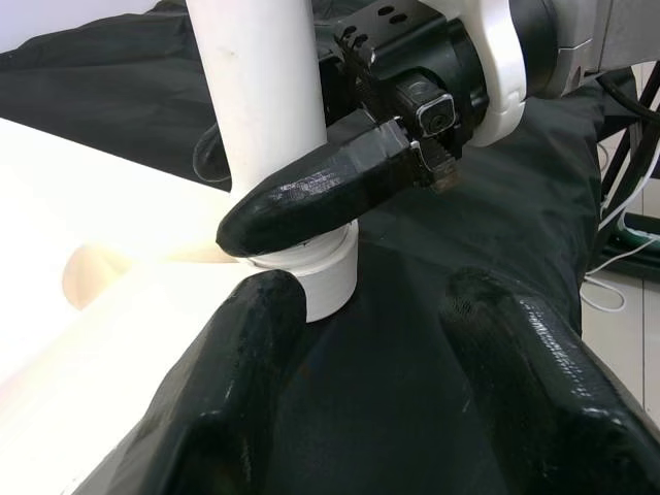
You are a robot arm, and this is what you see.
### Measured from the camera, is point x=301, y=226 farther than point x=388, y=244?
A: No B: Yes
A

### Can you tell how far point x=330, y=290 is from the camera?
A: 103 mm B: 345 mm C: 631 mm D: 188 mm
D

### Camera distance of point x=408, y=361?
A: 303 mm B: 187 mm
B

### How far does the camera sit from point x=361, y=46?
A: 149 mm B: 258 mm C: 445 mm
A

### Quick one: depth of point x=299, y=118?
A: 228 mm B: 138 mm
B

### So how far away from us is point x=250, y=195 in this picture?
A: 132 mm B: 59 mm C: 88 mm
A

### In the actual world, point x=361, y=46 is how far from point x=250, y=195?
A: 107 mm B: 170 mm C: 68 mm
C

